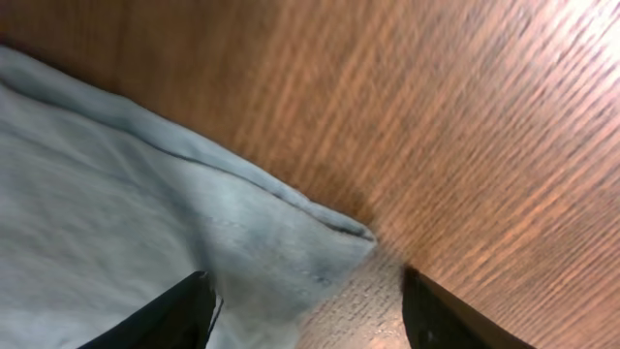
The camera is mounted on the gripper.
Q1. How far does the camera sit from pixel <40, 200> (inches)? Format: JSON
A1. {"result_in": 3.8}

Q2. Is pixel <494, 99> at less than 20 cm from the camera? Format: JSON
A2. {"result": true}

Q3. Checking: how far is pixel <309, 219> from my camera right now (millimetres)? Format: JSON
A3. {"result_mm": 86}

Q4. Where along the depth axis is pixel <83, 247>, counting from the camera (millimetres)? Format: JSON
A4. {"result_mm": 105}

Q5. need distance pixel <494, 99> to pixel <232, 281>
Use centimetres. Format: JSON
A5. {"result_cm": 8.9}

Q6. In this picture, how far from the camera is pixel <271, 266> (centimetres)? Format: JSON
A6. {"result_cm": 9.4}

